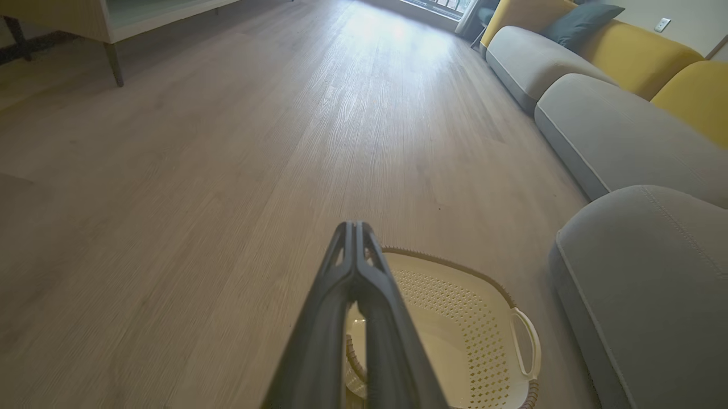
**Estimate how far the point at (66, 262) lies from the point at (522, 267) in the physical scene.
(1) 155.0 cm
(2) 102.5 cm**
(2) 102.5 cm

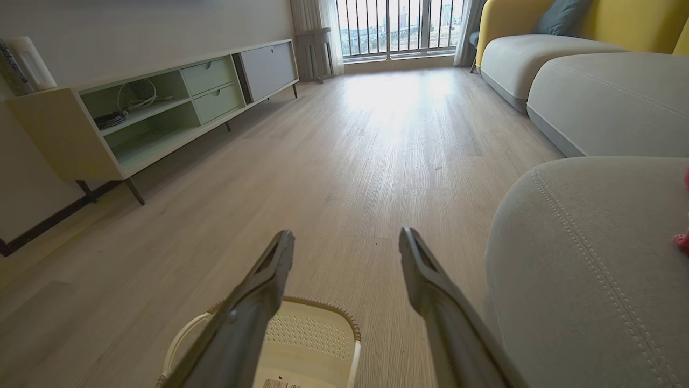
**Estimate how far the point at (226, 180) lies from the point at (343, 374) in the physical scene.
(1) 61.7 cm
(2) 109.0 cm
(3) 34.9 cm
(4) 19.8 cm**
(2) 109.0 cm

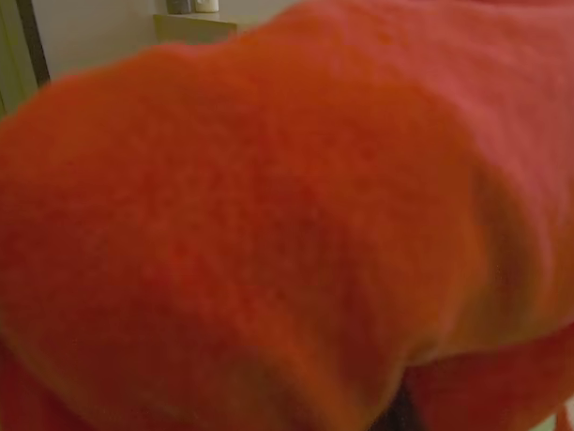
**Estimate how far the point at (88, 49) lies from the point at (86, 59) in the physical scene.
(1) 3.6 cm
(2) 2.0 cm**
(1) 3.6 cm

